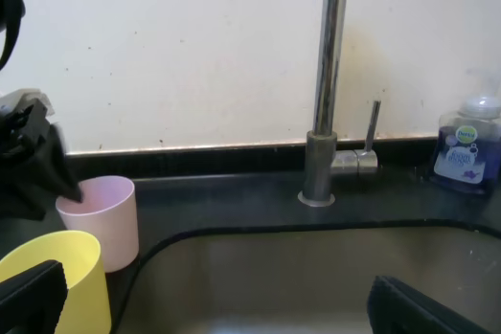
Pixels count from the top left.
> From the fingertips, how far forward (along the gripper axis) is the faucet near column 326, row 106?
28.5 cm
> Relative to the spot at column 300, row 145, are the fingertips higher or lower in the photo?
Lower
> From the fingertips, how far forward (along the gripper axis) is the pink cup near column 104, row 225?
15.1 cm
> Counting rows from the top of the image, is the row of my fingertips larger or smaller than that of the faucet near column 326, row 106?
Larger
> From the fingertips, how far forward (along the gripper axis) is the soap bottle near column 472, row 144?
26.7 cm
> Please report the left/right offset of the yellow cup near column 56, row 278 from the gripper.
Left by 4.8 cm
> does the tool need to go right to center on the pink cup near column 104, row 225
Nope
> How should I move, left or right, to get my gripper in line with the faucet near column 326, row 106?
Right
